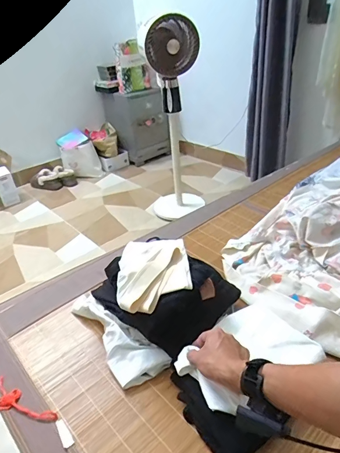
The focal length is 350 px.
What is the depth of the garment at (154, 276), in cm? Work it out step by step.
Endpoints: (117, 278), (191, 278)
Physical size ≈ 15.4 cm
Apparent size = 191 - 117 = 74 px
Depth = focal length * physical size / apparent size = 350 * 15.4 / 74 = 72.8 cm
